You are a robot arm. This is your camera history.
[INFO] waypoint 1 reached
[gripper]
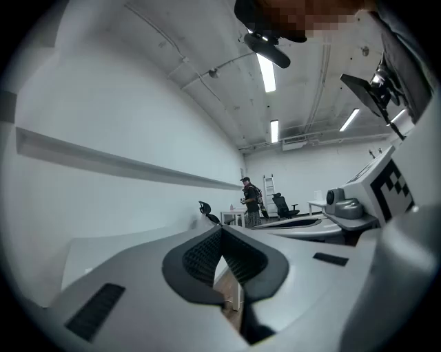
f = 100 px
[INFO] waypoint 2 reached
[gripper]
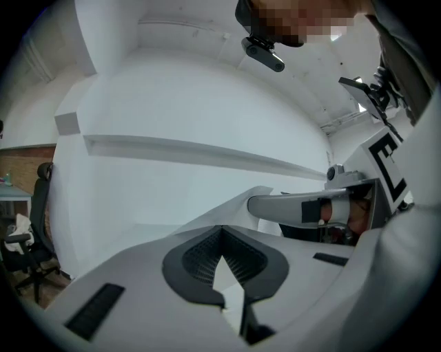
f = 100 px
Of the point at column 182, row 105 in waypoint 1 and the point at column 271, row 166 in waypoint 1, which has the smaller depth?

The point at column 182, row 105 in waypoint 1.

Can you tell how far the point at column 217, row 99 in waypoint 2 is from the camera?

Roughly 3.2 feet.

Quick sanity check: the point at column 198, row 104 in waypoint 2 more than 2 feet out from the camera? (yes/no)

Yes.

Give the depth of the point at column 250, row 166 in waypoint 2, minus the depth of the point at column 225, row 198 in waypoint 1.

-4.6 feet.

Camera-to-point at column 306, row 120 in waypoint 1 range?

Roughly 8.2 feet.

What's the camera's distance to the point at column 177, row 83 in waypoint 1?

Roughly 4.5 feet.

